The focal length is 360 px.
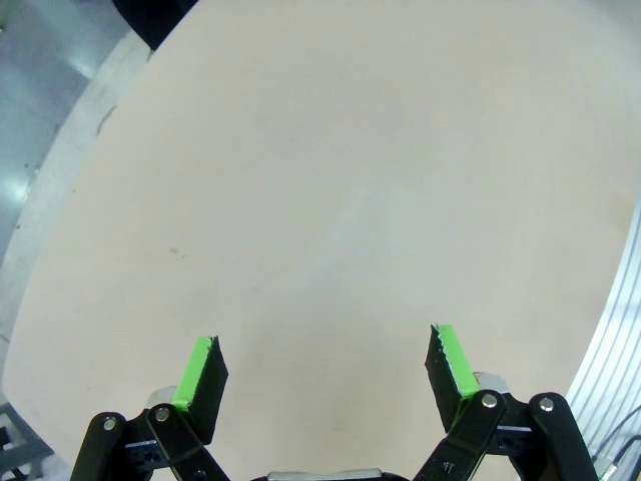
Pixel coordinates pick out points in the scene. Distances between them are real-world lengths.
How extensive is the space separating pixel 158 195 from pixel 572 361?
47.4cm

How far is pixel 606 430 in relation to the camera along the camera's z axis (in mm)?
296

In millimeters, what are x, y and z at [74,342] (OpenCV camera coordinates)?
(-282, 111, 340)

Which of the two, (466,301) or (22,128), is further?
(22,128)

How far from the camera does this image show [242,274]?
33.9cm

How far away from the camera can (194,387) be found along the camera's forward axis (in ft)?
0.346

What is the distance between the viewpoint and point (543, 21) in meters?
0.360

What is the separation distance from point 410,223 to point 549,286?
16.3cm

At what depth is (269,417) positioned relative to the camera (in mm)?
319

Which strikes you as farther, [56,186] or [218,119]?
[56,186]

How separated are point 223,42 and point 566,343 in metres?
0.511

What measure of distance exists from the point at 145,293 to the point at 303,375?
0.591ft

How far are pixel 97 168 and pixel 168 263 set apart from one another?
154 millimetres

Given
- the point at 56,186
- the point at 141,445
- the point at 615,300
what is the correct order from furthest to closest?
the point at 56,186
the point at 615,300
the point at 141,445

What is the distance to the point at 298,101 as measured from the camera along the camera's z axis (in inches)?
14.14

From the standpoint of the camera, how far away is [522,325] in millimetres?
316

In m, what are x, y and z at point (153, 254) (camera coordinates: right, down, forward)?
(-0.171, 0.008, 0.347)

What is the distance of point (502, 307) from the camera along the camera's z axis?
12.60 inches

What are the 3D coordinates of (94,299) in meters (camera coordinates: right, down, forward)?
(-0.249, 0.059, 0.345)

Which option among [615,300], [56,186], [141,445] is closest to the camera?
[141,445]

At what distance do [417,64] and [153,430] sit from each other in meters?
0.402

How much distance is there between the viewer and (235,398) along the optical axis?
32.4 centimetres
